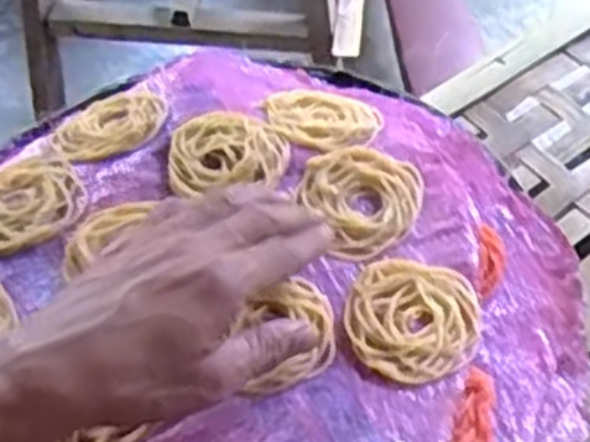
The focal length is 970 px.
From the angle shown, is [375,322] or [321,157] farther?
[321,157]

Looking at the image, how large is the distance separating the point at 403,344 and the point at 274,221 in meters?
0.088

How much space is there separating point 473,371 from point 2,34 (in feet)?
5.002

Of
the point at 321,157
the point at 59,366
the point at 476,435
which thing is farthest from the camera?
the point at 321,157

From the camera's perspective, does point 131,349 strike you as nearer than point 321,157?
Yes

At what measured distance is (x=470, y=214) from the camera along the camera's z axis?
52.8 centimetres

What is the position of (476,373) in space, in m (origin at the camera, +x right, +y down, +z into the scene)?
(0.091, 0.076, 0.481)

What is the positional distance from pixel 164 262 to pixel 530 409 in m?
0.199

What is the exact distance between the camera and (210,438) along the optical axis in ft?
1.506

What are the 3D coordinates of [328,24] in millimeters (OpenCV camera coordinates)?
(47, -274, 1328)

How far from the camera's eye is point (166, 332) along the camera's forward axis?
41.1cm

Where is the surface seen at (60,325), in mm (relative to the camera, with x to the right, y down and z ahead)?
(-95, 42, 410)

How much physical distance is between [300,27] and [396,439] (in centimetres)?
104.3

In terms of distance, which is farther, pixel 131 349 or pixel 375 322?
pixel 375 322

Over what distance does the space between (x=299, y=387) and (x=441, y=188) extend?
0.469 ft

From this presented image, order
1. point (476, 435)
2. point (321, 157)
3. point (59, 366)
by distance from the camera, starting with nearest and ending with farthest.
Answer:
point (59, 366)
point (476, 435)
point (321, 157)

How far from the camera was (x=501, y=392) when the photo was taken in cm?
48.5

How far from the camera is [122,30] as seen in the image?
57.76 inches

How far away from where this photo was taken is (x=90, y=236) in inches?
21.37

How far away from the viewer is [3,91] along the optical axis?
169.3cm

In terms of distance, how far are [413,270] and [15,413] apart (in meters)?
0.209

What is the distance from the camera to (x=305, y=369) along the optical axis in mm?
476

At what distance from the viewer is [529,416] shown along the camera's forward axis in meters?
0.484
